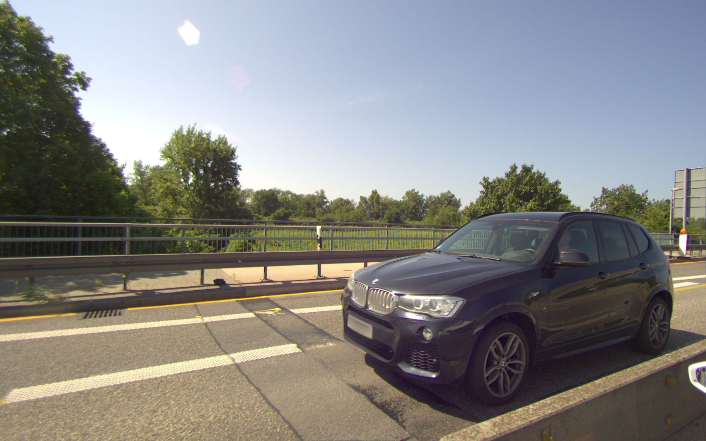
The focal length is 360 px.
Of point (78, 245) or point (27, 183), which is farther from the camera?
point (78, 245)

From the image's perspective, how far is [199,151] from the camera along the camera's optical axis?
48.6 metres

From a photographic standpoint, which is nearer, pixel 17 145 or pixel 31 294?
pixel 31 294

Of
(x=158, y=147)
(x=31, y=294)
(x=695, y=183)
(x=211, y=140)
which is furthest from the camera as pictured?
(x=211, y=140)

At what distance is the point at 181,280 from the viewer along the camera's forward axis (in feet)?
24.5

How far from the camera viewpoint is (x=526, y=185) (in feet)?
92.1

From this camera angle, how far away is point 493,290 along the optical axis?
3.49 m

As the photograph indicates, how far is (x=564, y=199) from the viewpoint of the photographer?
27.8 m

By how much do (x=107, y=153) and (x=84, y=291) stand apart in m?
7.20

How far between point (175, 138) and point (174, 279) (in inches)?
1925

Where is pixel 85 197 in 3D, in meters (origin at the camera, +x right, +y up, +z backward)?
(-9.83, 0.88, -13.18)

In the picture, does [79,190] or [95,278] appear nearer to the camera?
[95,278]

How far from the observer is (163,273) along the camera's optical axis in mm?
8286

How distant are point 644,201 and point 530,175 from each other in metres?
26.4

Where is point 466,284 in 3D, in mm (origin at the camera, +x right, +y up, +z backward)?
(1086, -582, -3551)

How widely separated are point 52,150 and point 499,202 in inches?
1098

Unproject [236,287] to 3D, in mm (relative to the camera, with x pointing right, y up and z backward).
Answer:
(-2362, -1223, -7198)

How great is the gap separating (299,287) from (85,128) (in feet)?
29.2

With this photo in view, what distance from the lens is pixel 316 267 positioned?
9.92 meters

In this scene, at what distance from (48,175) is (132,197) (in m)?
5.32

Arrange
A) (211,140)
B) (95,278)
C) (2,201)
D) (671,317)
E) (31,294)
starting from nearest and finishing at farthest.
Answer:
(671,317) → (31,294) → (95,278) → (2,201) → (211,140)

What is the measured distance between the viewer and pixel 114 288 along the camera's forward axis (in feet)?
22.2

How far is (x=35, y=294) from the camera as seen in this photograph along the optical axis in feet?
18.7
